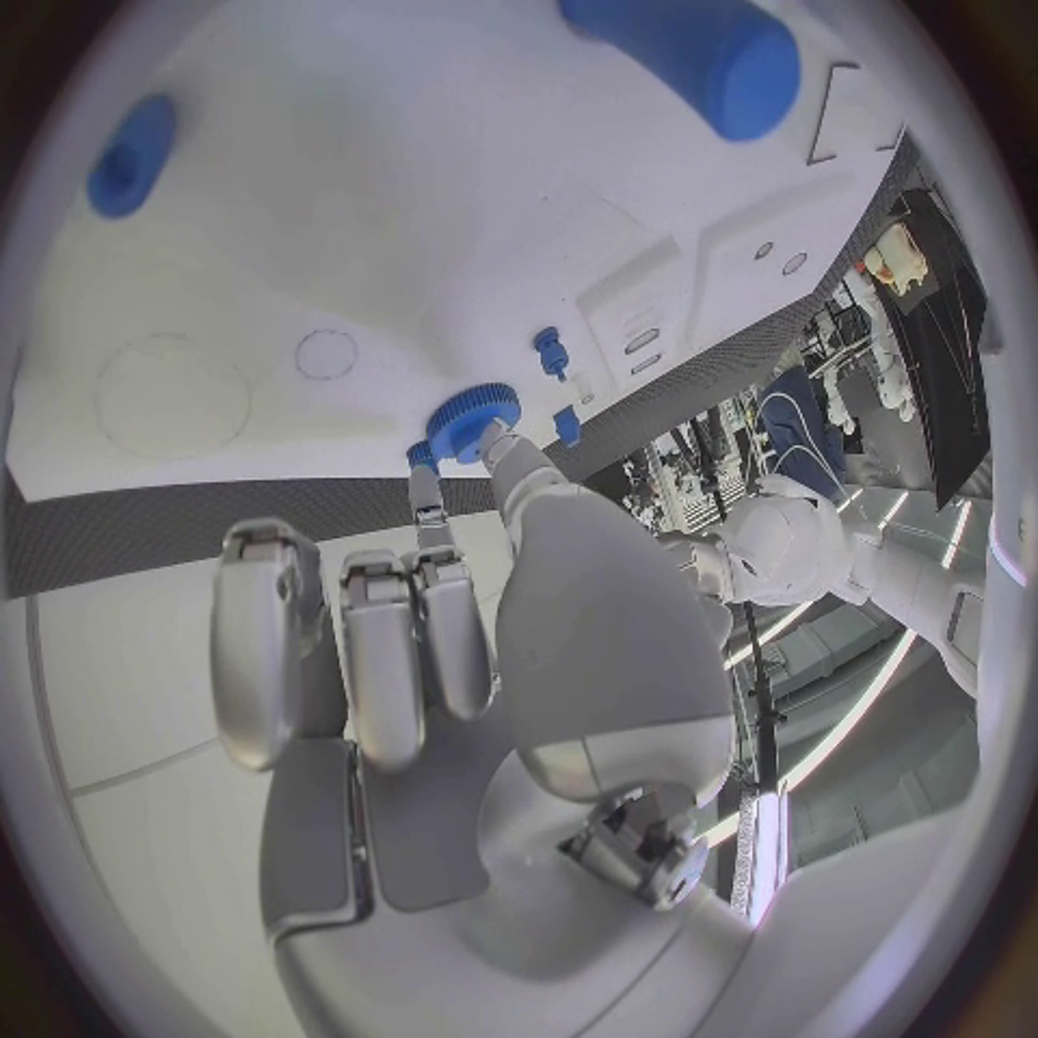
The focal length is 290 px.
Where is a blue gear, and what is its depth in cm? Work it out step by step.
Pixel: (455, 427)
Opposite edges: (434, 456), (506, 387)
Apparent size = √((506 - 434)² + (456 - 387)²) = 100 px
Real size ≈ 5.5 cm
Depth = focal length · real size / apparent size = 290 · 5.5 / 100 = 15.9 cm
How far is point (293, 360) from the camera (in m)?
0.081
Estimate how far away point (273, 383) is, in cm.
8.4
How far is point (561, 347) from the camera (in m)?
0.134
